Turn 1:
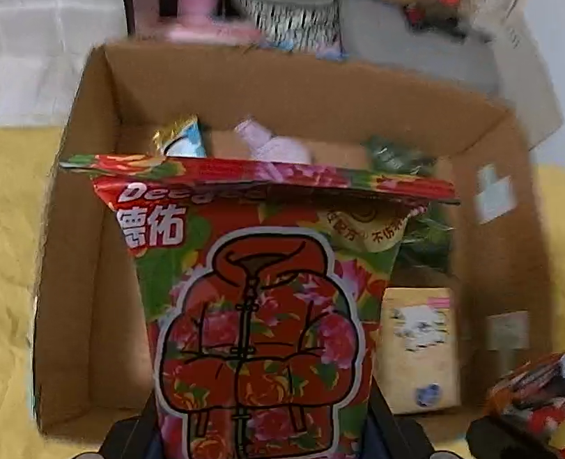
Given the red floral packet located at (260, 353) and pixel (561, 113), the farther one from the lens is pixel (561, 113).
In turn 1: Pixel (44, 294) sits 198 millimetres from the camera.
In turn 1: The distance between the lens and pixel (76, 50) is 674 millimetres.
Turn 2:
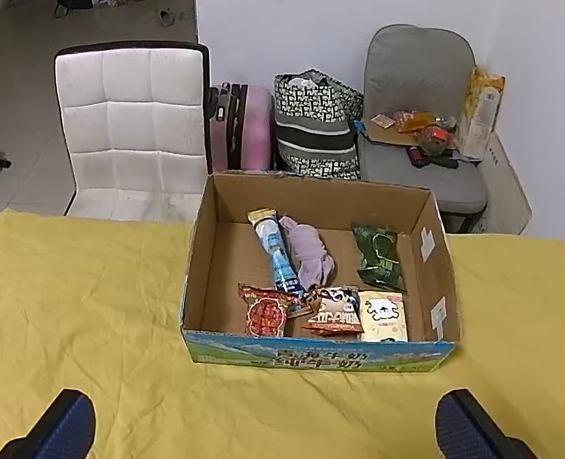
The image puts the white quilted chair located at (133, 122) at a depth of 981 millimetres.
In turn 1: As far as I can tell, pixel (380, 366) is 272 millimetres from the camera.
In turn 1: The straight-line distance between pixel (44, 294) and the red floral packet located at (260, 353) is 161 millimetres.
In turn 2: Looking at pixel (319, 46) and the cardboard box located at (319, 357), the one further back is pixel (319, 46).
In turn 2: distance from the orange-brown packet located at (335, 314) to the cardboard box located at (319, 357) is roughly 63 millimetres
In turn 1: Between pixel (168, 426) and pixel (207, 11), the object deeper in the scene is pixel (207, 11).
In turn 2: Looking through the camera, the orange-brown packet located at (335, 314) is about 526 millimetres away.
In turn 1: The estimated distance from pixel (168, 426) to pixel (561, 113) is 928 millimetres.
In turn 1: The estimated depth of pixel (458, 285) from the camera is 352 millimetres.
